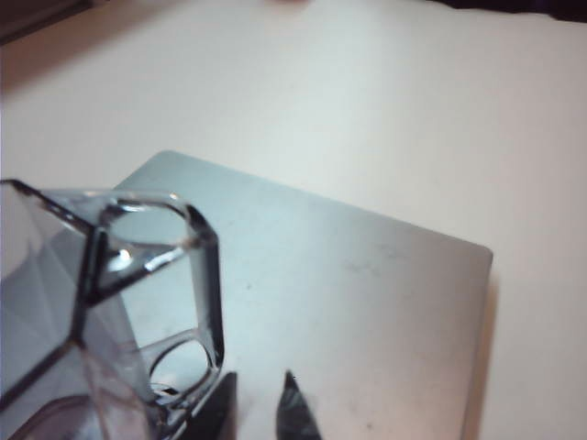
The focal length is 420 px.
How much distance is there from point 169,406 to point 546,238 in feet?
0.797

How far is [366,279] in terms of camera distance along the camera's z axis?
8.61 inches

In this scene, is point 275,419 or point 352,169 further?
point 352,169

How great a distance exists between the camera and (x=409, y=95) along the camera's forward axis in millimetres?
407

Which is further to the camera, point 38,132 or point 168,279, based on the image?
point 38,132

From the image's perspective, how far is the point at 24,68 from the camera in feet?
1.424

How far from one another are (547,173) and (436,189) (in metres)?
0.093

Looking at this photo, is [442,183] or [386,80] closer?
[442,183]

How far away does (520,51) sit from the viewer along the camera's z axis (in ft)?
1.614

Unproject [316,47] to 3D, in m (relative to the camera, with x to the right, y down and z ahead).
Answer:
(0.018, -0.203, 0.488)

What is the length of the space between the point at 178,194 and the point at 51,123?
0.585 feet

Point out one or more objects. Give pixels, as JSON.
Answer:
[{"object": "cup", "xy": [102, 303]}]

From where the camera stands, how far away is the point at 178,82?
418 mm

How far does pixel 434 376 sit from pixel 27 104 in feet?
1.335

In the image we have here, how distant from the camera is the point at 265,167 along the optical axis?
320 mm

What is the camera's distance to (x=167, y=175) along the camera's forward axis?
0.277 m

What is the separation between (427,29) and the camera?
21.09 inches

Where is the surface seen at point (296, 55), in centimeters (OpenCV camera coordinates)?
(-0.5, -18.7, 47.2)
